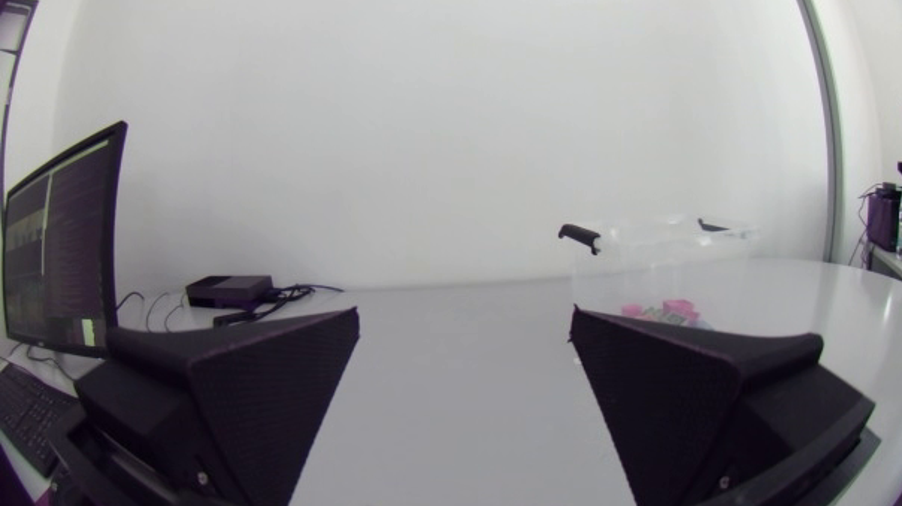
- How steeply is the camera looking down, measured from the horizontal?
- About 13°.
